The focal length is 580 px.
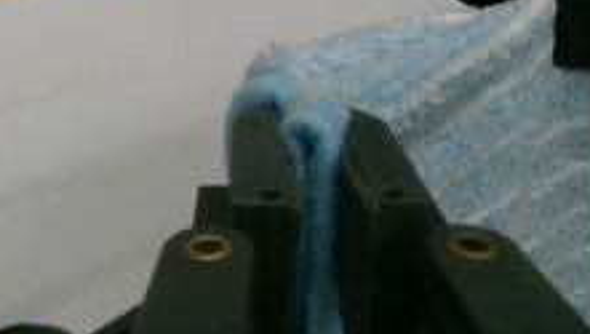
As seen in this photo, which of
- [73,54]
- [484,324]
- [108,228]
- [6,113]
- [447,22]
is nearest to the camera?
[484,324]

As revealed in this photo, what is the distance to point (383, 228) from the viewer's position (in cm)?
7.7

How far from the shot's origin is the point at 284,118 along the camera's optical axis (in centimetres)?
9.9

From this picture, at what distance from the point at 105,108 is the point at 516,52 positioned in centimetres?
24.1

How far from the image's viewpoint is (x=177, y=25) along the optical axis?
410 millimetres

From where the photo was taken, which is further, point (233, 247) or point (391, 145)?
point (391, 145)

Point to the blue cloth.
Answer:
(465, 134)

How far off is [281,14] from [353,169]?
1.283ft

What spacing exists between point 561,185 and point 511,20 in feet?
0.18

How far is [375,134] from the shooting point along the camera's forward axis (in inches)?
3.78

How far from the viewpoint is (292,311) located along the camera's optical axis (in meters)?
0.09

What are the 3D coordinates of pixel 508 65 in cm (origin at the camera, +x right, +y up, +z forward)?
(5.7, 2.8, 16.0)

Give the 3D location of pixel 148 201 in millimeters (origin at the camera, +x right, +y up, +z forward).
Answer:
(-76, -18, 295)

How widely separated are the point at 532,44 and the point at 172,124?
0.725 ft

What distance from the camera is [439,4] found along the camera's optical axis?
0.55 metres

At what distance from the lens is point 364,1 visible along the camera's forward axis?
1.686 ft

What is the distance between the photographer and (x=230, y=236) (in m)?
0.07

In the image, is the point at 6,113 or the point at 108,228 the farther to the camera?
the point at 6,113
